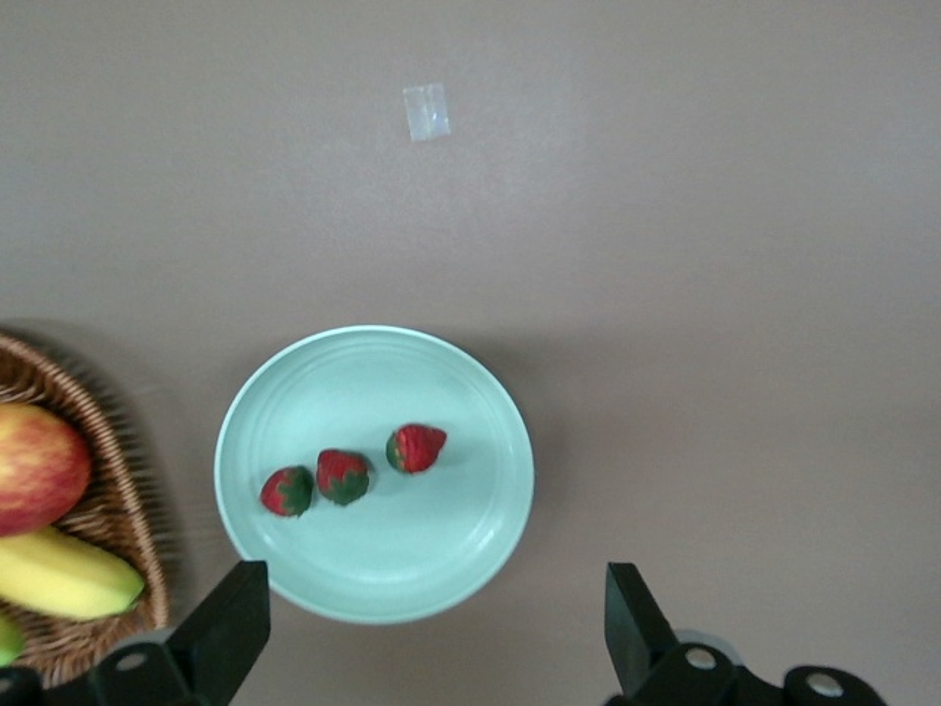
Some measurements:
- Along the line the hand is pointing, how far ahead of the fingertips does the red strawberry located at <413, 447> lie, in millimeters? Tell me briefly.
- I'd say 182 mm.
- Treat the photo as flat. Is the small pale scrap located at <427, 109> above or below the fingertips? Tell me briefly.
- In the photo, the small pale scrap located at <427, 109> is above the fingertips.
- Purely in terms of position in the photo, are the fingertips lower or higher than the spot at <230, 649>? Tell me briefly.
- The fingertips are higher in the photo.
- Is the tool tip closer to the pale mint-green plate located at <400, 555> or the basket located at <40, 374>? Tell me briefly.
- It's the pale mint-green plate.
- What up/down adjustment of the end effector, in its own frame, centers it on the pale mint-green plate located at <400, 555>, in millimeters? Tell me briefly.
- Move the gripper 89 mm down.
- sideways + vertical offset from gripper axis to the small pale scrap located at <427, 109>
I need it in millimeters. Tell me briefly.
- Adjust 18 mm left and 194 mm up.
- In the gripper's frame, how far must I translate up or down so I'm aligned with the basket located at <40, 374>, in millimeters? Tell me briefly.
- It's 40 mm up.
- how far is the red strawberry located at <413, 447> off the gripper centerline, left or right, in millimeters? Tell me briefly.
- Around 27 mm left.
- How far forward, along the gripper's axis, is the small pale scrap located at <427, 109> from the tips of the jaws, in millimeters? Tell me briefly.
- Looks like 189 mm.
